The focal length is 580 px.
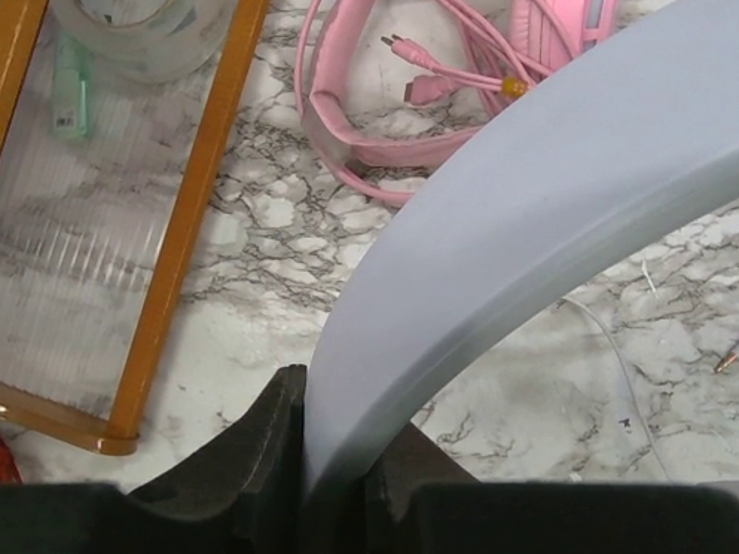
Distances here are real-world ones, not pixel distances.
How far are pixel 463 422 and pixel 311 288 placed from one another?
135 millimetres

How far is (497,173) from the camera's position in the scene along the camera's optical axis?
73mm

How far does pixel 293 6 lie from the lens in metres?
0.426

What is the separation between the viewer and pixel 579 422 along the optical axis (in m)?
0.365

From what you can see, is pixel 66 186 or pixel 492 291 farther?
pixel 66 186

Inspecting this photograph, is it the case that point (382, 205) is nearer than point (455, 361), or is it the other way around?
point (455, 361)

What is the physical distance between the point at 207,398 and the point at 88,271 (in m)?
0.130

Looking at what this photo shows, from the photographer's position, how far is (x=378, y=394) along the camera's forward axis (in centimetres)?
7.5

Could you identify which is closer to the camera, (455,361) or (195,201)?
(455,361)

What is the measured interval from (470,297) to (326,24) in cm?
35.2

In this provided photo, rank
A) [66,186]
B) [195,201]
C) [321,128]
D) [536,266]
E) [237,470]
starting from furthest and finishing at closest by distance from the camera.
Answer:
1. [66,186]
2. [195,201]
3. [321,128]
4. [237,470]
5. [536,266]

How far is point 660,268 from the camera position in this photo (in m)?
0.370

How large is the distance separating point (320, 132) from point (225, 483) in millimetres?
316

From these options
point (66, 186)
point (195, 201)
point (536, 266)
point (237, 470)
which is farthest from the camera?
point (66, 186)

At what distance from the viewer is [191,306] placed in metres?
0.410

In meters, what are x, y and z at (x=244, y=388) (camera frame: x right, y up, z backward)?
(-0.086, -0.077, -0.398)

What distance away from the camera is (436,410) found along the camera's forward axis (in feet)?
1.242

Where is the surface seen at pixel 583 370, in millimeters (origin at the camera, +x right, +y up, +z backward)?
(136, -60, -369)

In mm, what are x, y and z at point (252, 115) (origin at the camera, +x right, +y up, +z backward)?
(-84, 115, -421)

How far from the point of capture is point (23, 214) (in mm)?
432

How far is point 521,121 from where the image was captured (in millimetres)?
75

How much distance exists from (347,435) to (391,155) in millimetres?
296

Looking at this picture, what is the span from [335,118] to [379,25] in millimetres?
92
